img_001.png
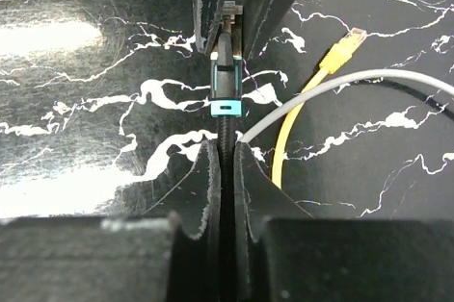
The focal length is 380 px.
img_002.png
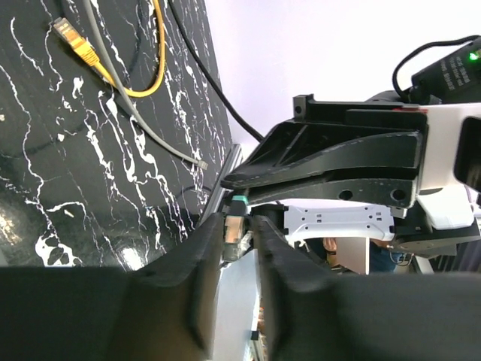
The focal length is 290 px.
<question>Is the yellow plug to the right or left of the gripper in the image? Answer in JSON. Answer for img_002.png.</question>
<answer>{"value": "left"}</answer>
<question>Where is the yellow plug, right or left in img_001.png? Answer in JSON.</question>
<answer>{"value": "right"}</answer>
